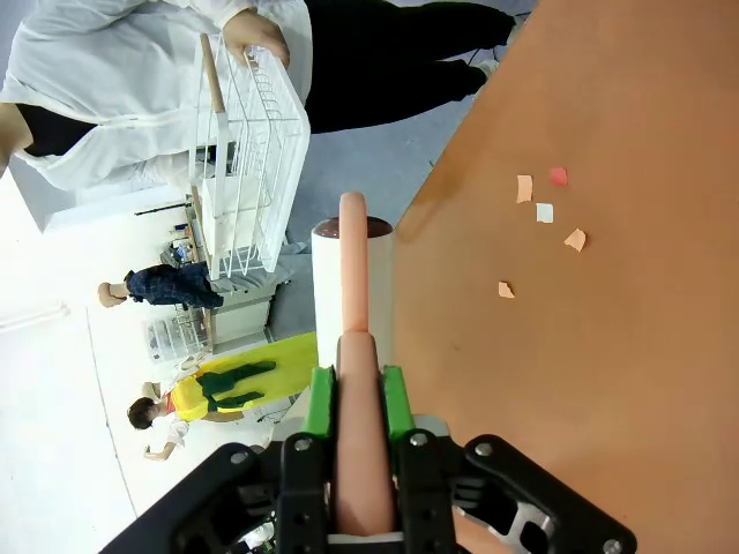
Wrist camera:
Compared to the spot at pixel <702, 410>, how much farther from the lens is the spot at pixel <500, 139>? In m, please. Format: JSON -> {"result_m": 0.167}
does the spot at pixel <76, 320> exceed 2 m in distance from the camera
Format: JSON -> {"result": true}
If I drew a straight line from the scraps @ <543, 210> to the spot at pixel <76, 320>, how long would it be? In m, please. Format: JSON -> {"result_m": 5.764}
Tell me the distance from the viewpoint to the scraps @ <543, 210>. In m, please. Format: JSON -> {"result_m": 0.414}
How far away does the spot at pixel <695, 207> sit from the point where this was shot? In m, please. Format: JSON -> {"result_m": 0.260}
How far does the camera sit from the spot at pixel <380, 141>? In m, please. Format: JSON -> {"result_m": 2.022}
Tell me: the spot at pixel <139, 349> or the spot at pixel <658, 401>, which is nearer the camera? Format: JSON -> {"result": "spot at pixel <658, 401>"}
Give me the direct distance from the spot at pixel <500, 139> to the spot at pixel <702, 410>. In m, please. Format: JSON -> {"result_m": 0.355}
